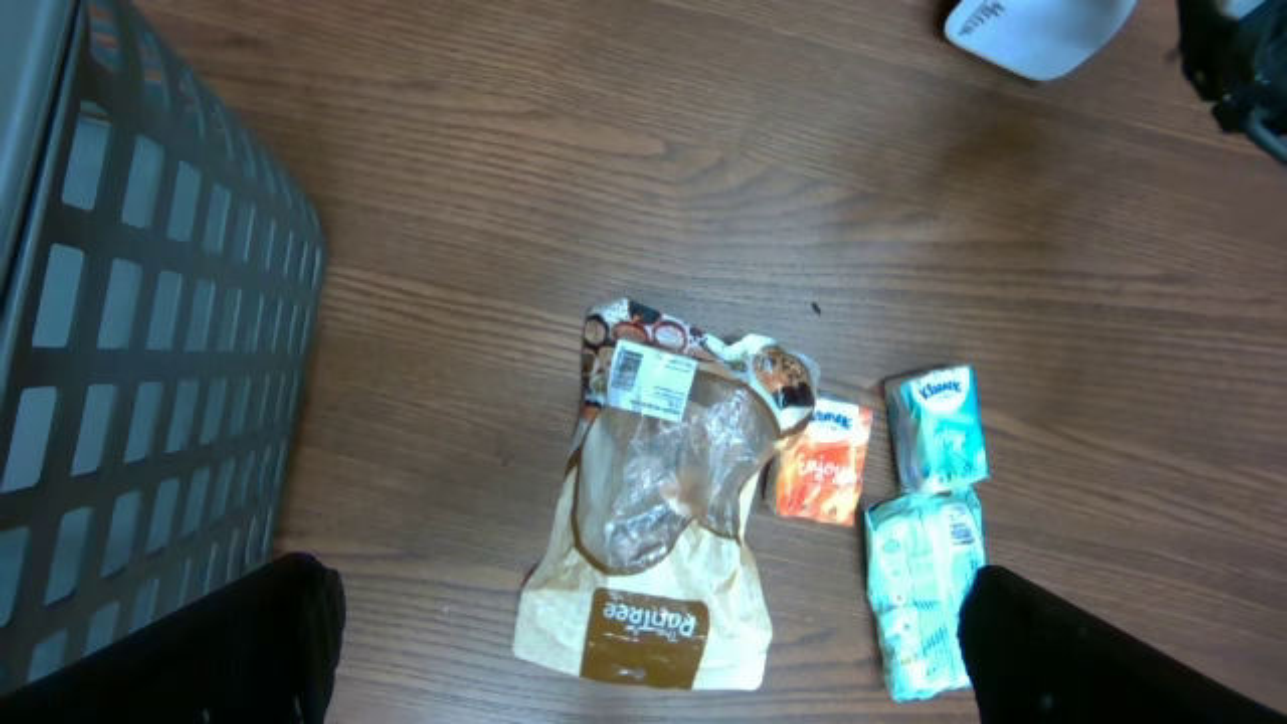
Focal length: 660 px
Input: If the white printed label at pixel x=650, y=379 marks the destination, how far should the tan bag at pixel x=640, y=604 travel left/right, up/down and forward/back as the camera sees it? Measure in cm. Count right and down and forward as positive.
Output: (0.6, -12.9, 0.2)
Input: So the gripper opens to 3.6 cm. Is the white printed label narrow enough for it?
Output: nope
